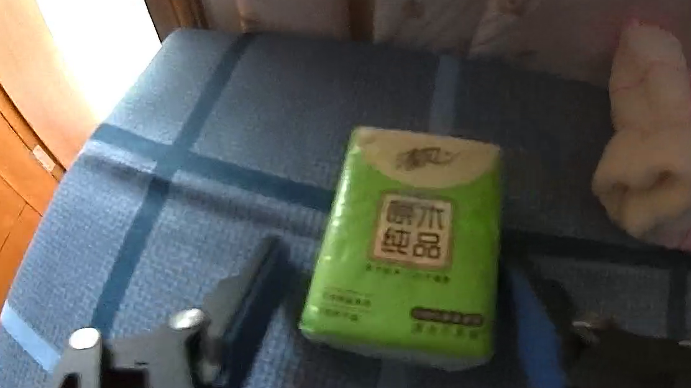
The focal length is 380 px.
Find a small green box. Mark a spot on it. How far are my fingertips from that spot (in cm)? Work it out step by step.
Where the fingertips would meet: at (391, 247), depth ≈ 13.1 cm
Small green box: at (406, 270), depth ≈ 9.3 cm
Ahead = object depth - fingertip depth = 9.3 - 13.1 = -3.8 cm
Right of the fingertips ≈ 0.4 cm
Down from the fingertips ≈ -0.4 cm
Total distance = sqrt(ahead^2 + right^2 + down^2) = sqrt((-3.8)^2 + 0.4^2 + (-0.4)^2) = 3.8 cm
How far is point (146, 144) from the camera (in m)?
0.15
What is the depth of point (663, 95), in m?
0.12
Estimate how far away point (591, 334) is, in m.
0.07
